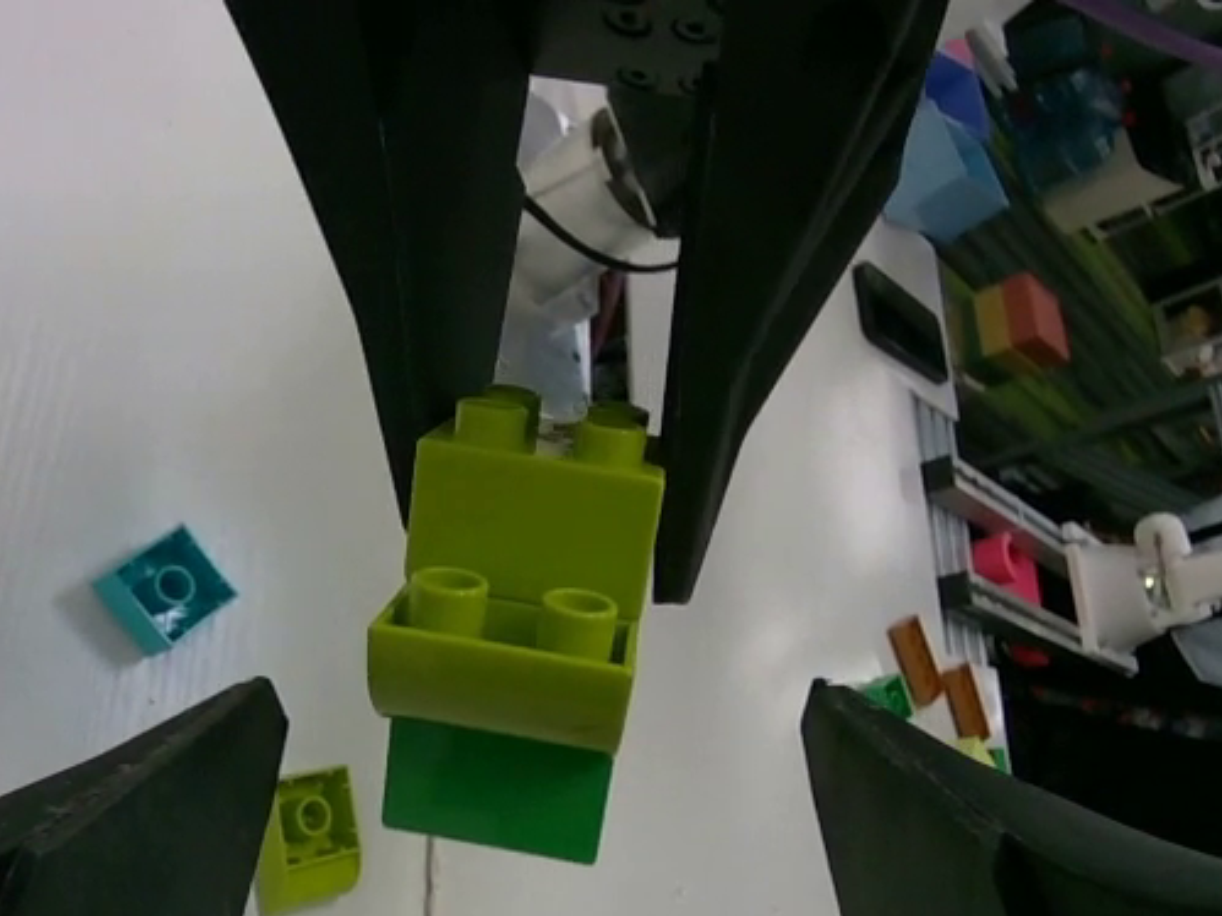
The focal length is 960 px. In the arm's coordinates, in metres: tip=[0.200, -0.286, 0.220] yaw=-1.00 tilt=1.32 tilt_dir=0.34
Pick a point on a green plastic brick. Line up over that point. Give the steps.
Green plastic brick: pixel (309, 863)
Spot straight below the gripper: (97, 833)
Error right in the picture ≈ 0.067 m
Error up in the picture ≈ -0.007 m
Picture right, in the arm's axes = (cos(yaw), sin(yaw)) = (cos(-1.00), sin(-1.00)) = (0.540, -0.841)
Picture up, in the arm's axes = (-sin(yaw), cos(yaw)) = (0.841, 0.540)
Move = error right × picture right + error up × picture up = 0.067 × (0.540, -0.841) + (-0.007) × (0.841, 0.540) = (0.030, -0.060) m
Goal = tip + move = (0.200, -0.286) + (0.030, -0.060) = (0.230, -0.346) m
Distance to move = √(0.030² + (-0.060)²) = 0.067 m
Already lined up (within 0.02 m)? 0.067 ≥ 0.02, so no
